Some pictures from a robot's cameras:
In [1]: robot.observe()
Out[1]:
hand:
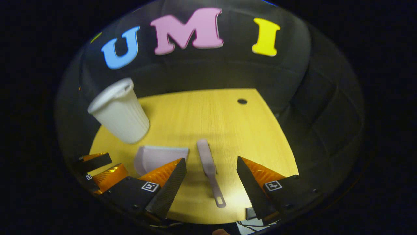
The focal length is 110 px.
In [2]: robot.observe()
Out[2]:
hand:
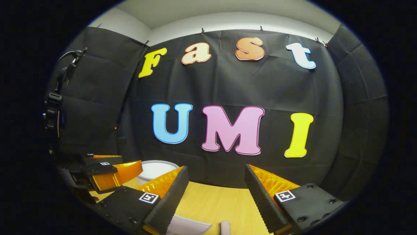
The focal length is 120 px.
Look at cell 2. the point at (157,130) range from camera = 0.530 m
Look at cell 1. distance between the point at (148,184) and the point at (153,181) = 0.016 m
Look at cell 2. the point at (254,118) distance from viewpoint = 0.417 m
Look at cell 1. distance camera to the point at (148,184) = 0.062 m
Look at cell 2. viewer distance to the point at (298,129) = 0.373 m
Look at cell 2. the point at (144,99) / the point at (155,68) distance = 0.212 m
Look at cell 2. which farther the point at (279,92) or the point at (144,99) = the point at (144,99)
